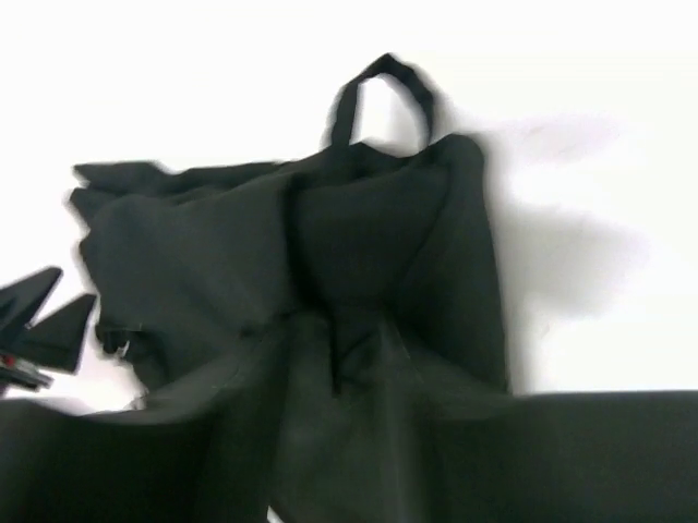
Check the photo: how much farther is point x=518, y=148 than point x=666, y=47? Measure in cm. Reply in plain English.
Answer: Point x=518, y=148 is farther from the camera than point x=666, y=47 by 3 centimeters.
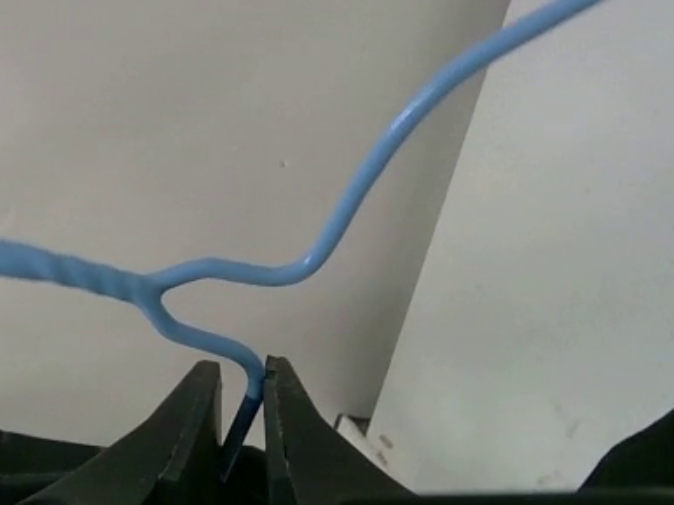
Check the photo: how much farther is point x=575, y=144 than point x=185, y=404? Measure in cm. Reply in plain English.
Answer: Point x=575, y=144 is farther from the camera than point x=185, y=404 by 47 centimeters.
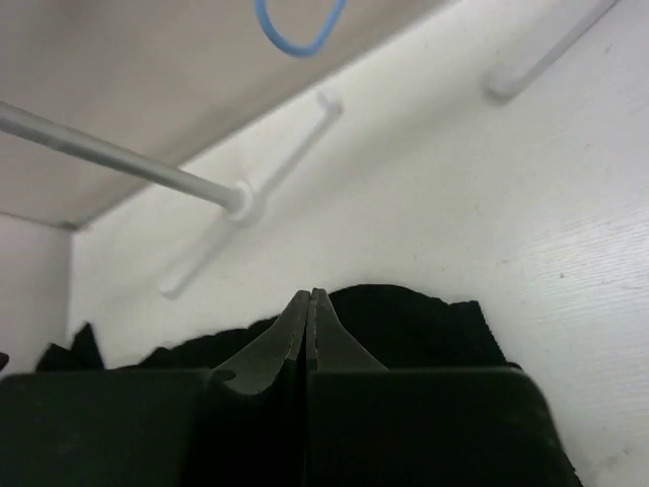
Check the photo: how much farther is point x=541, y=245 than point x=335, y=389? Measure in cm. Reply in plain English.
Answer: Point x=541, y=245 is farther from the camera than point x=335, y=389 by 33 centimeters.
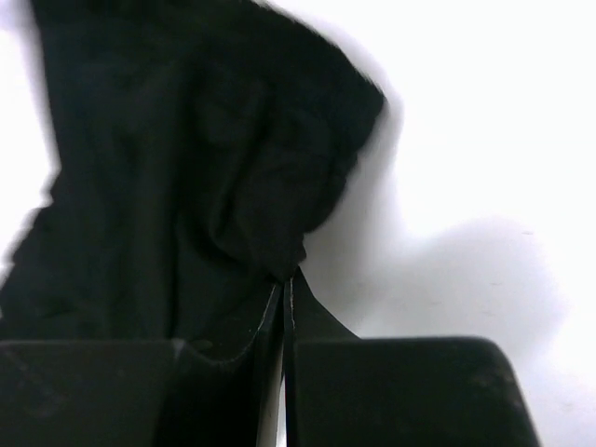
Check the photo: how much farther is point x=170, y=161 than point x=477, y=116? Measure in cm. Reply in plain English.
Answer: Point x=170, y=161 is farther from the camera than point x=477, y=116 by 4 centimeters.
